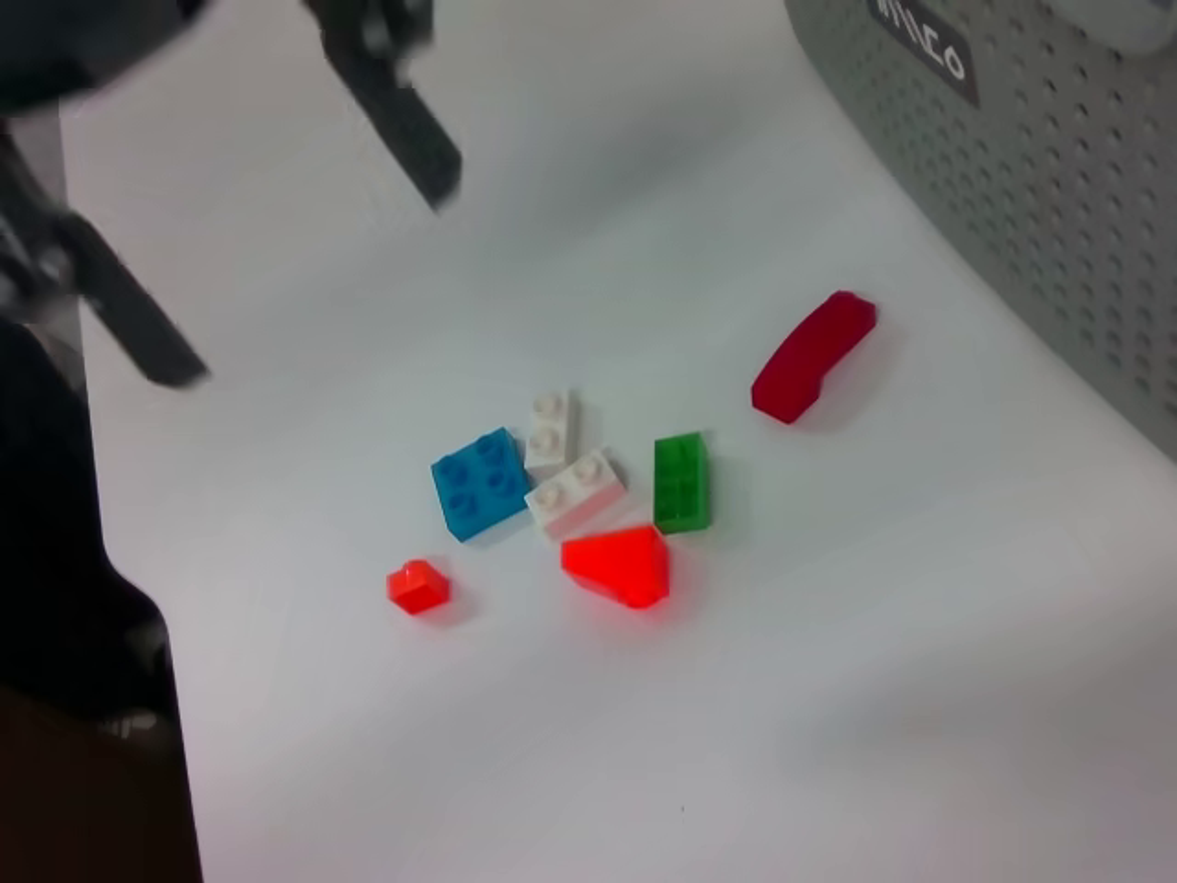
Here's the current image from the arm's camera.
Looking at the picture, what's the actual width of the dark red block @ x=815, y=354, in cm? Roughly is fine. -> 2 cm
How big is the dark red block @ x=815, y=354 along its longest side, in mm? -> 50 mm
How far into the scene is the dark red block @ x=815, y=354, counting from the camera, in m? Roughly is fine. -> 0.36 m
